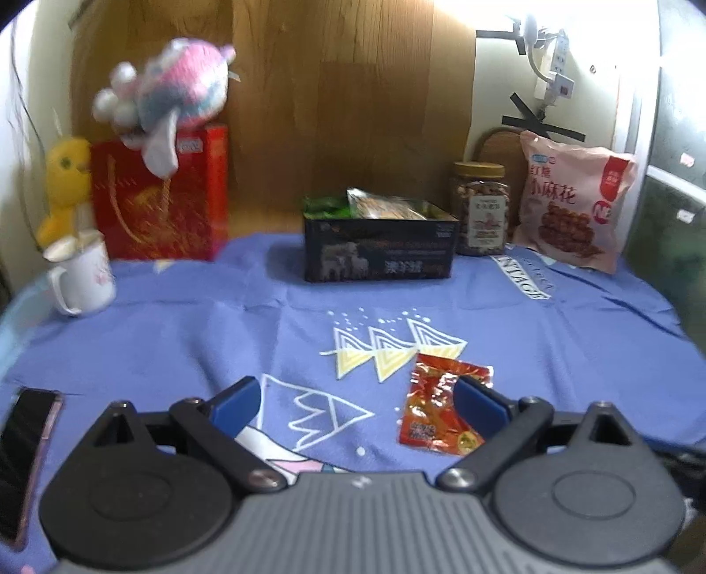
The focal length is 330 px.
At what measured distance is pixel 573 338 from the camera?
13.20 inches

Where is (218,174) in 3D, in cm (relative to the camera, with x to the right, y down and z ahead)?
(-21.0, -19.1, 42.7)

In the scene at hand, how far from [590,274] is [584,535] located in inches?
23.21

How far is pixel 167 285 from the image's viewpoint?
1.220 feet

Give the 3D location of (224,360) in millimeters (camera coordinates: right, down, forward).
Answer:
(-122, 51, 276)

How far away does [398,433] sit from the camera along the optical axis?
0.773 ft

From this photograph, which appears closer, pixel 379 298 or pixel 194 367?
pixel 194 367

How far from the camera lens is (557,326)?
0.354 metres

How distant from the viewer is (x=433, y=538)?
0.143 feet

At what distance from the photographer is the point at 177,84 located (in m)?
0.296

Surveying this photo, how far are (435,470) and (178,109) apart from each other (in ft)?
1.554

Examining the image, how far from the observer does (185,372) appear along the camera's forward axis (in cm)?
26.2

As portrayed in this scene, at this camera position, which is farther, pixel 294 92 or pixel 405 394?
pixel 294 92

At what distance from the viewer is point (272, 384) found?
0.264 m

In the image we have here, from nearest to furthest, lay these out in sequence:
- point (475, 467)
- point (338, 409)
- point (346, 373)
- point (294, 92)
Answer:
point (475, 467) → point (338, 409) → point (346, 373) → point (294, 92)

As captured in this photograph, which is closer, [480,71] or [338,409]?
[338,409]

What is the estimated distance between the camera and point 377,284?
42.1 centimetres

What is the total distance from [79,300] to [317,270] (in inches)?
12.35

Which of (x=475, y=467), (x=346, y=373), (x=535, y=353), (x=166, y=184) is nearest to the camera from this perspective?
(x=475, y=467)

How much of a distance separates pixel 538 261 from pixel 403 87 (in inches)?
14.57

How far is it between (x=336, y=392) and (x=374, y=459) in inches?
2.67

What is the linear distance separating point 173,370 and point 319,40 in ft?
1.659

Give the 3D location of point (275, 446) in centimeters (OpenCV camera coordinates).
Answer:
(-6.0, 10.1, 21.2)
